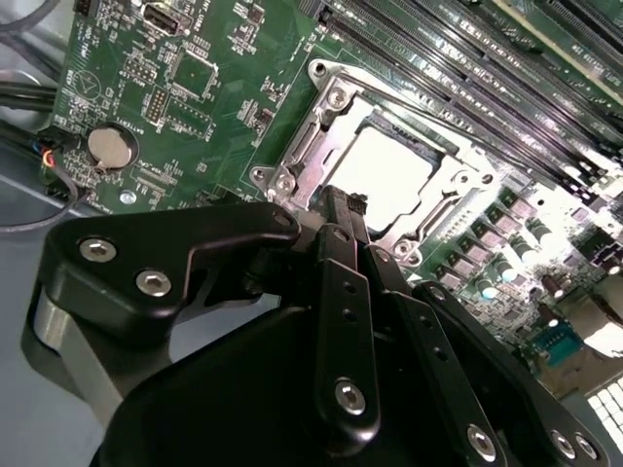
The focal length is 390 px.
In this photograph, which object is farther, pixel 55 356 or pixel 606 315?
pixel 606 315

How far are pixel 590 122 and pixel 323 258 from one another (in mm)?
143

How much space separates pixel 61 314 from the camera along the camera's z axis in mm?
70

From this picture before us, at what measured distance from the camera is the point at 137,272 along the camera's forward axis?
72 millimetres

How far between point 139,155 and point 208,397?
154 mm

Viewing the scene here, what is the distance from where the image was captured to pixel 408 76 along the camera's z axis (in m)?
0.159

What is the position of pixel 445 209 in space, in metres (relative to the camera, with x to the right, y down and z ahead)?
(0.066, -0.011, 0.188)

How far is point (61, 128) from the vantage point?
0.180 meters

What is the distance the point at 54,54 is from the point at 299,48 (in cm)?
11.7

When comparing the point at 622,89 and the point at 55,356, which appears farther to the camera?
the point at 622,89

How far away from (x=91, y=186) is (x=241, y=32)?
0.357 ft

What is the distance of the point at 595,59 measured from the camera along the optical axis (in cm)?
15.5

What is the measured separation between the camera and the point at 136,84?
0.551 feet

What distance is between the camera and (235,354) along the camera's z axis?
0.071 metres

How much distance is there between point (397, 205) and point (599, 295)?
127 millimetres

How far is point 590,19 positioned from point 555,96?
29mm

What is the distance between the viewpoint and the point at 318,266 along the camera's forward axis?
0.329 feet

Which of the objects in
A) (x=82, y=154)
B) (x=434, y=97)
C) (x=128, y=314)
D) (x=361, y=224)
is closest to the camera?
(x=128, y=314)

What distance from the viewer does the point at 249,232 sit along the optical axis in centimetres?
9.9

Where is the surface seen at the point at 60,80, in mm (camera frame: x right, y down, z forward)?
(-110, -67, 168)

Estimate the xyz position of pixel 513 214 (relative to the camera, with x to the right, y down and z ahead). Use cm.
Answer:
(10.0, -0.8, 18.8)

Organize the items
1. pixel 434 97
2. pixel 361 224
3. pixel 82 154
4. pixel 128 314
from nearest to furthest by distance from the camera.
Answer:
pixel 128 314 < pixel 361 224 < pixel 434 97 < pixel 82 154
